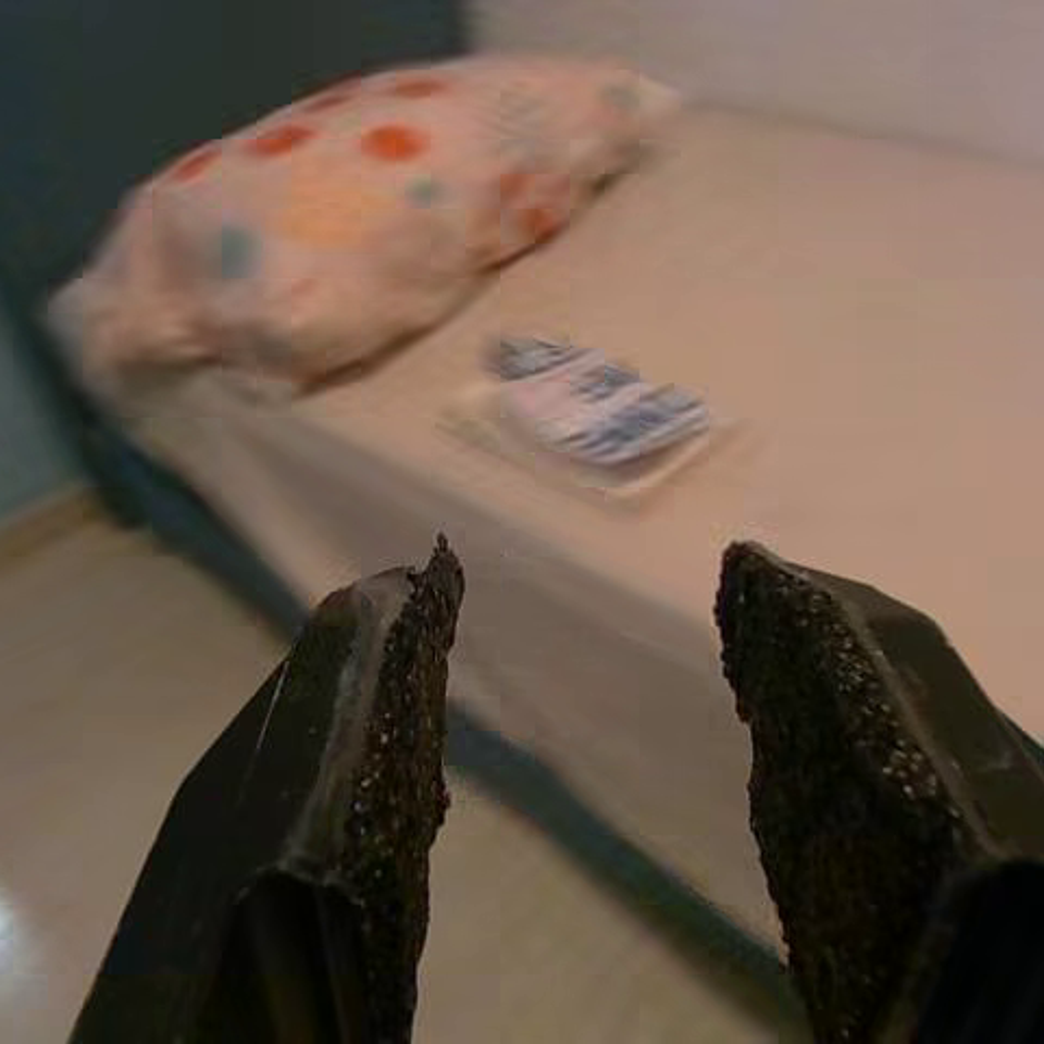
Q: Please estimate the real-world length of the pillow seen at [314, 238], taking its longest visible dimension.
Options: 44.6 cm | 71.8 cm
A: 71.8 cm
